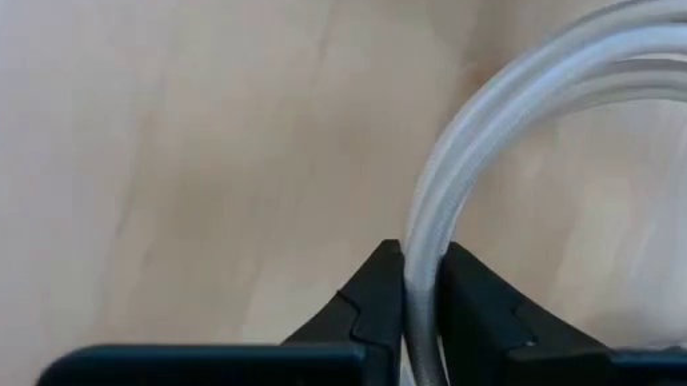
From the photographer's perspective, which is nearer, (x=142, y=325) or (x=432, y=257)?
(x=432, y=257)

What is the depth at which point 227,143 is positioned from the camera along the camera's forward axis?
144 mm

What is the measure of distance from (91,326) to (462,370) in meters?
0.127

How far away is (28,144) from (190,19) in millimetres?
62

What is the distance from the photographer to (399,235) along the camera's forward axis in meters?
0.158

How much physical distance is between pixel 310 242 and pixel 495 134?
88 mm

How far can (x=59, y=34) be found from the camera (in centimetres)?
13.3

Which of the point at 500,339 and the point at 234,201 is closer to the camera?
the point at 500,339

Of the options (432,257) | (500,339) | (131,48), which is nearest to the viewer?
(500,339)

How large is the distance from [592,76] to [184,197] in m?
0.122

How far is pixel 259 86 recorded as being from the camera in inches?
5.61

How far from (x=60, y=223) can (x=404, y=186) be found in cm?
11.2

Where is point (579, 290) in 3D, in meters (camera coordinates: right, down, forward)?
(0.099, 0.041, 0.174)

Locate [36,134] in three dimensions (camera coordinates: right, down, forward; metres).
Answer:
(-0.093, -0.018, 0.136)

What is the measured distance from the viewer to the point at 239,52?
0.459 feet

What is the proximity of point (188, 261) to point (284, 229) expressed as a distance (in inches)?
1.31

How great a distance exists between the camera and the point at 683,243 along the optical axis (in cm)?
17.8

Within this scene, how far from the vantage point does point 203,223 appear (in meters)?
0.148

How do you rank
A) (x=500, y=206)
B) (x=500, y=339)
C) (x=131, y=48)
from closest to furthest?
(x=500, y=339) < (x=131, y=48) < (x=500, y=206)

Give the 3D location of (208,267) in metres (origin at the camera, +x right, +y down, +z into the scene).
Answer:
(-0.045, 0.025, 0.150)

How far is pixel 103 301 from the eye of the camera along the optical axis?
0.147 m

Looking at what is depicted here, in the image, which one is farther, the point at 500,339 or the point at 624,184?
the point at 624,184

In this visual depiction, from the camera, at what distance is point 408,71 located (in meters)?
0.148
